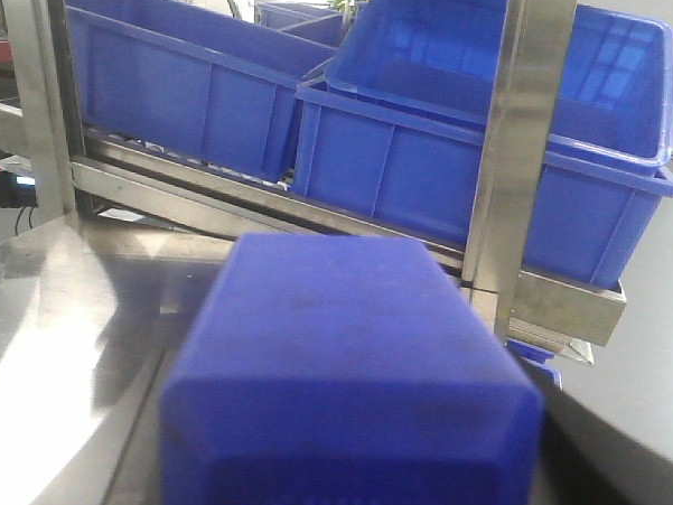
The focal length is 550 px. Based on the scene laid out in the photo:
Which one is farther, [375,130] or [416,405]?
[375,130]

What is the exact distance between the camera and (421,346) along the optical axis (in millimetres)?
77

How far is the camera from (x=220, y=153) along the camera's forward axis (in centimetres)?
83.7

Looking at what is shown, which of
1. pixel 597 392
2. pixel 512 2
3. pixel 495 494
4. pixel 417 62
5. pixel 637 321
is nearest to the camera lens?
pixel 495 494

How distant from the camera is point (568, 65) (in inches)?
34.85

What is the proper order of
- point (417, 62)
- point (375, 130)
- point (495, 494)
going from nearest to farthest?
point (495, 494) < point (375, 130) < point (417, 62)

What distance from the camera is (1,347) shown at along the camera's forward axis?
1.668ft

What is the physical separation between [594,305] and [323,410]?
67.8 cm

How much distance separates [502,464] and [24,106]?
2.768 ft

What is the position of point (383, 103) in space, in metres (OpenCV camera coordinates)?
(0.059, -0.189, 0.692)

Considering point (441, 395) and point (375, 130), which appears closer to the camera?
point (441, 395)

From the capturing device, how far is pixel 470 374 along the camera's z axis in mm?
71

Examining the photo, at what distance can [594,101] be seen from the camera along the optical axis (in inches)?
35.57

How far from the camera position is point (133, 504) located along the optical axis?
0.238ft

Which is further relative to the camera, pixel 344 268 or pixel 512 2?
pixel 512 2

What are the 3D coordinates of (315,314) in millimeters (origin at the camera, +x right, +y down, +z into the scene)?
(-3, 9, 84)

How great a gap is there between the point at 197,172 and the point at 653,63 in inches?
26.01

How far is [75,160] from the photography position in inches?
30.54

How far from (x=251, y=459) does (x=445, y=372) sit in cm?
2.6

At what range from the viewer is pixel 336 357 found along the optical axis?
7.3 cm

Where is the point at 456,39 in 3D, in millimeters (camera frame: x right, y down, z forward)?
(196, -349, 898)

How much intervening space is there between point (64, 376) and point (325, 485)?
47.5cm
